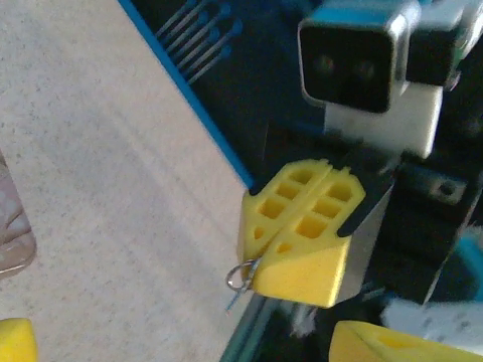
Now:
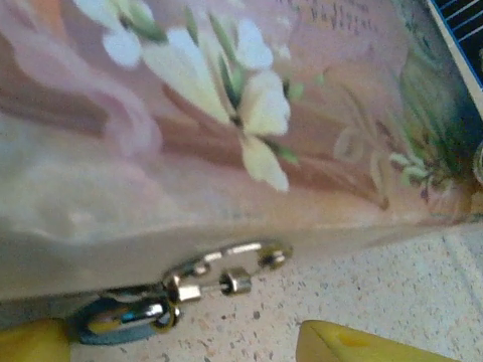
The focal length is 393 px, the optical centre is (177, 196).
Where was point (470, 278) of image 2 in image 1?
[154, 274]
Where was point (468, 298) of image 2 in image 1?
[148, 289]
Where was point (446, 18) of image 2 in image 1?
[176, 65]
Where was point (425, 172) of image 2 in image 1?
out of view
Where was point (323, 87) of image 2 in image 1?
out of view
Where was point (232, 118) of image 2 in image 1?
out of view
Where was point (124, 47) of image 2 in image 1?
out of view
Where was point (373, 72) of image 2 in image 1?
out of view
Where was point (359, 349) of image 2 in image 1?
on the gripper
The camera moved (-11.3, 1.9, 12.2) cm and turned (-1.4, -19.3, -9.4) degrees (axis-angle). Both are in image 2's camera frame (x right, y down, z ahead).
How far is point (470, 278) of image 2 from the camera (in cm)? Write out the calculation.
In image 1: (154, 274)
Lens distortion: too large to triangulate
Depth ≈ 28.6 cm
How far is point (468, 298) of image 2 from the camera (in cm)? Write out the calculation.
In image 1: (148, 289)
Lens distortion: too large to triangulate
Depth ≈ 27.1 cm
